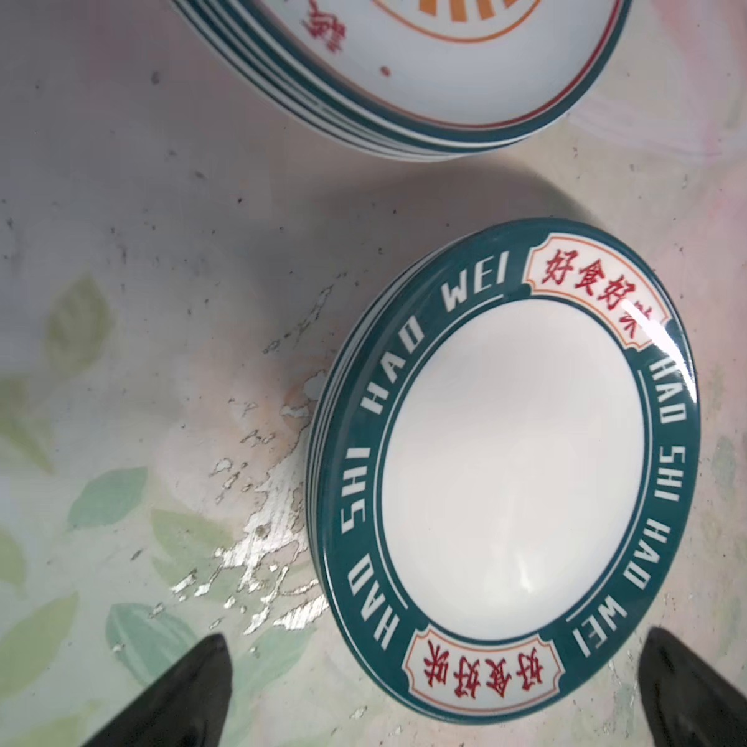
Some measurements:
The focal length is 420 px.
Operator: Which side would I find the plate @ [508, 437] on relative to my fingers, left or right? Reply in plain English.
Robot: Right, no doubt.
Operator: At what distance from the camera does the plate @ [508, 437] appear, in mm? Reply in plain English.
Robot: It's 202 millimeters away.
